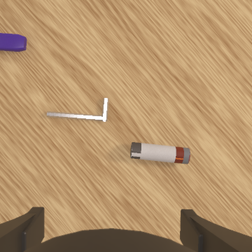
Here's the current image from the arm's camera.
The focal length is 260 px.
The hex key at pixel (83, 116) is at a depth of two hundred thirty-two millimetres.
Measured from the camera, the plug at pixel (6, 42) is two hundred twenty-five millimetres away.
From the lens, the battery at pixel (160, 153) is about two hundred twenty-five millimetres away.
Between the plug at pixel (6, 42) and the hex key at pixel (83, 116), the distance is ninety-four millimetres.
Pixel (117, 171) has a depth from the camera of two hundred thirty-seven millimetres.
As the crow flies, the battery at pixel (160, 153) to pixel (117, 171) is forty-three millimetres.
